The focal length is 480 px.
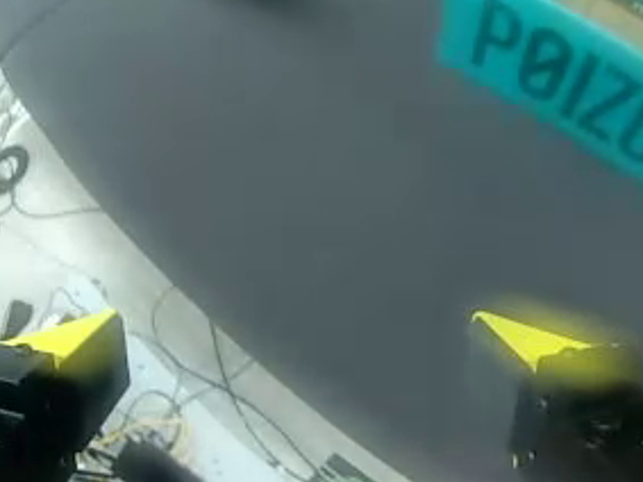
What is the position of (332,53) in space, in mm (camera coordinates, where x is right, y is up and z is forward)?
(15, 231, 562)

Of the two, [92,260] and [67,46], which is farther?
[92,260]

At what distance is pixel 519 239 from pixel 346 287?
180mm

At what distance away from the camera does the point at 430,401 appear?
1.358 feet

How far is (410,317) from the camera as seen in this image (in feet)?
1.454

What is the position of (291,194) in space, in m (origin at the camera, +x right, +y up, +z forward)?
(-0.031, 0.048, 0.498)

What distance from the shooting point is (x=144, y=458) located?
3.282ft

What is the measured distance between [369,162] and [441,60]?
0.171m

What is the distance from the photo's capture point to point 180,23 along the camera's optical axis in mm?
607

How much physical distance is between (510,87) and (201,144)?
36.2cm

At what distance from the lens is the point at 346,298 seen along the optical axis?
45.5 cm

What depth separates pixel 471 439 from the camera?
397mm

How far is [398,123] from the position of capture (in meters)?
0.517

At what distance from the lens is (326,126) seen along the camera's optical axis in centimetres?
52.4

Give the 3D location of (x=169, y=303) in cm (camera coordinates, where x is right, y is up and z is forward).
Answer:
(-41.0, -18.1, 126.1)

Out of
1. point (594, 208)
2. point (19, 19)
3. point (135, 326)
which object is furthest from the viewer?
point (135, 326)

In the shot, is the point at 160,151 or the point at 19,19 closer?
the point at 160,151

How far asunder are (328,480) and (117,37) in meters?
1.049

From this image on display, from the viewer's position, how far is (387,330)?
441 mm

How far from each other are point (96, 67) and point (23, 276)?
1031 mm

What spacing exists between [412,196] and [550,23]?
0.224 m

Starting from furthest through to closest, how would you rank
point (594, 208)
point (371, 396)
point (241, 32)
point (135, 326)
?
point (135, 326), point (241, 32), point (594, 208), point (371, 396)

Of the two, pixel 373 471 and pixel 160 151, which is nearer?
pixel 160 151
